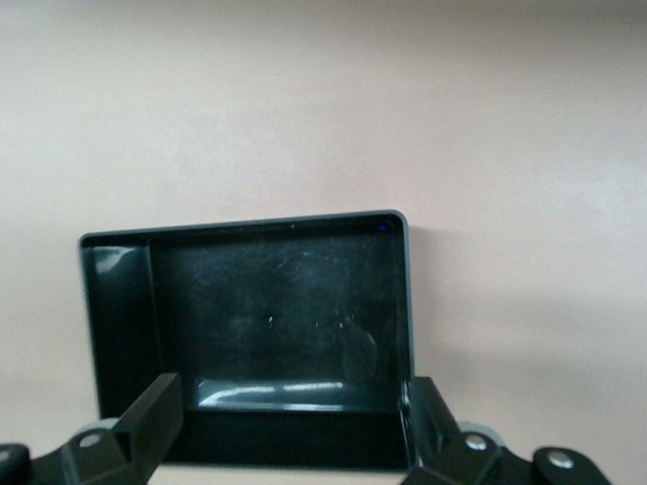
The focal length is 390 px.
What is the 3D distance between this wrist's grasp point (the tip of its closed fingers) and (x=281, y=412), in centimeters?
31.9

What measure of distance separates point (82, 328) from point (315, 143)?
39.1cm

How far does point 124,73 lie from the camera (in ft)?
1.569

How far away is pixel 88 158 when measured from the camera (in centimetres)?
49.4

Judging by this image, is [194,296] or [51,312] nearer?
[194,296]

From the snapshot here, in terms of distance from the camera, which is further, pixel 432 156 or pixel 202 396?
pixel 202 396

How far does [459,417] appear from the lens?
444 mm

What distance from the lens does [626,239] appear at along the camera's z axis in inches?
15.91

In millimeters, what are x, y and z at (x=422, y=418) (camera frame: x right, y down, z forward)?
(32, 58, 128)

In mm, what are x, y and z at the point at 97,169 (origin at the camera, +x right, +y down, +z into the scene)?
(-290, -95, 493)

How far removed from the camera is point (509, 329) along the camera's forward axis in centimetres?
42.9

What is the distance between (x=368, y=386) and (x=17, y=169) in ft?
1.733

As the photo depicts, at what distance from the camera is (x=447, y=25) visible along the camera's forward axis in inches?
16.42

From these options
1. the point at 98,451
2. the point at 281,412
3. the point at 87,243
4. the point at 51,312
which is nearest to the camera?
the point at 98,451

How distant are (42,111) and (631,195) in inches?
27.48

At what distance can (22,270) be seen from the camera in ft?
1.707

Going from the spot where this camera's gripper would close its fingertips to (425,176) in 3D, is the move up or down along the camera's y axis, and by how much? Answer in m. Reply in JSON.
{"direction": "up", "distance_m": 0.135}

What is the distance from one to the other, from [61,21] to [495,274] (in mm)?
608

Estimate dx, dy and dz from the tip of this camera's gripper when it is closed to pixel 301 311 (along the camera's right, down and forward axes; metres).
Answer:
(-0.017, 0.017, 0.284)

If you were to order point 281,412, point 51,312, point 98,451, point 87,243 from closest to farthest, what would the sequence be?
point 98,451 < point 87,243 < point 281,412 < point 51,312

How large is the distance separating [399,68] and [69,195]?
0.439 m

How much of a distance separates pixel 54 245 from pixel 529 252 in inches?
22.99

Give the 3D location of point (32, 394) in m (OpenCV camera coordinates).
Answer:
(-0.402, 0.206, 0.531)

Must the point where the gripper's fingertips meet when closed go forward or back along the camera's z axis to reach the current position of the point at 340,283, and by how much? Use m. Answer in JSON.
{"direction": "forward", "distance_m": 0.274}

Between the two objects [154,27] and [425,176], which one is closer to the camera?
[425,176]

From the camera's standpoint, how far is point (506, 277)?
0.425 m

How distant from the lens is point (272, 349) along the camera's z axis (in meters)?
0.456
